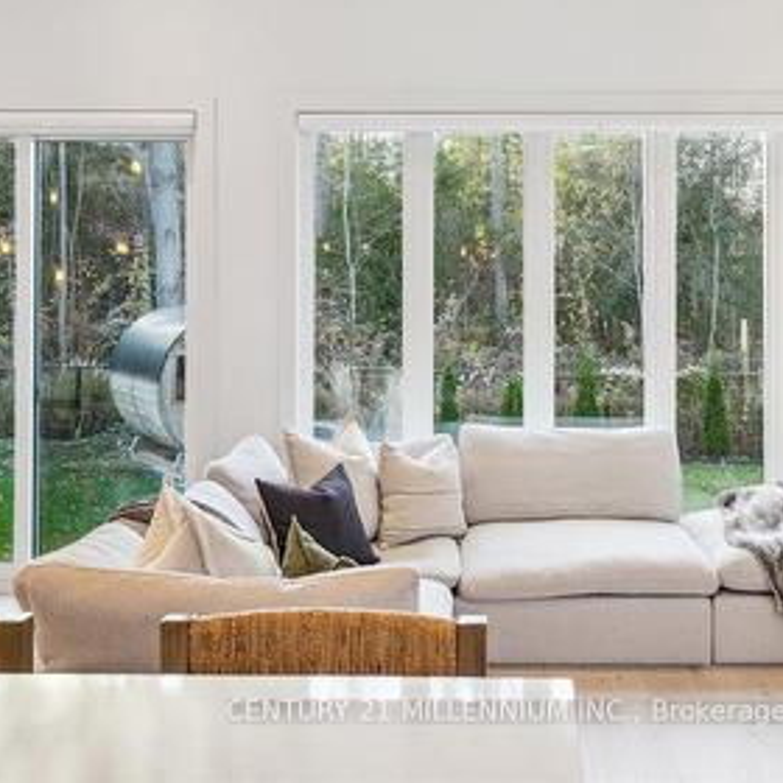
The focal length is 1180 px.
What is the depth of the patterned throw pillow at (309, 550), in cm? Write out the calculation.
Edges: (280, 562), (356, 562)
Real size ≈ 22.4 cm
Size in pixels = 356 - 280 = 76 px
Depth = focal length · real size / size in pixels = 1180 · 22.4 / 76 = 347.8 cm
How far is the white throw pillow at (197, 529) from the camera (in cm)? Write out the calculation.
Edges: (156, 501), (280, 576)
Real size ≈ 35.1 cm
Size in pixels = √((280 - 156)² + (576 - 501)²) = 145 px
Depth = focal length · real size / size in pixels = 1180 · 35.1 / 145 = 285.6 cm
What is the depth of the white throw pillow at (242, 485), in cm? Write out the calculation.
Edges: (205, 469), (269, 536)
Real size ≈ 31.8 cm
Size in pixels = √((269 - 205)² + (536 - 469)²) = 93 px
Depth = focal length · real size / size in pixels = 1180 · 31.8 / 93 = 403.5 cm
